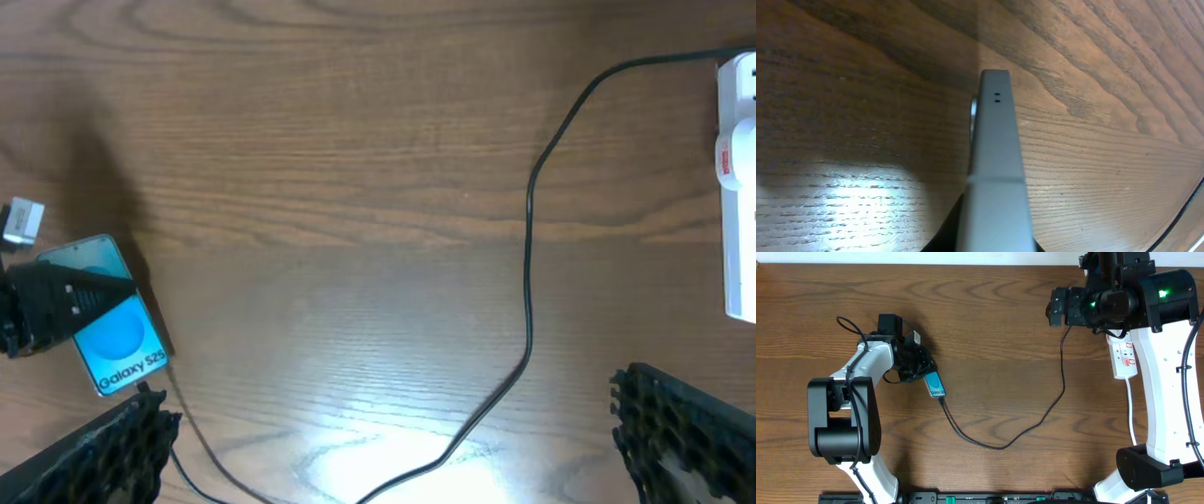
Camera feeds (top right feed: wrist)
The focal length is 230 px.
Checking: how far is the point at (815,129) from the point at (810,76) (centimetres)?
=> 1.7
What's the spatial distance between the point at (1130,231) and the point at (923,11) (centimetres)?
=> 32.1
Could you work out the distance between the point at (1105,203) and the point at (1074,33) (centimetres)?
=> 16.1
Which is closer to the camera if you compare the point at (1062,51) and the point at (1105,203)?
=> point at (1062,51)
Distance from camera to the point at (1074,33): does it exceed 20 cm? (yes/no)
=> no
